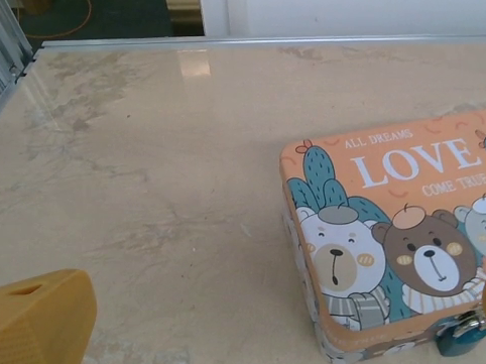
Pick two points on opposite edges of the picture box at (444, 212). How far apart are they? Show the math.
Physical span ≈ 15.2 cm
Edges: (428, 120), (468, 351)
Span in the image = √((468 - 428)² + (351 - 120)²) = 234 px
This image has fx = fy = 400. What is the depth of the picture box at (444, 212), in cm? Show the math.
Distance = focal length · physical span / span in the image = 400 · 15.2 / 234 = 26.0 cm
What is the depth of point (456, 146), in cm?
27.2
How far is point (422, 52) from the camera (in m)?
0.48
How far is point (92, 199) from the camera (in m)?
0.33
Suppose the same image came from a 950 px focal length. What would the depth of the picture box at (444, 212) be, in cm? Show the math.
Distance = focal length · physical span / span in the image = 950 · 15.2 / 234 = 61.7 cm
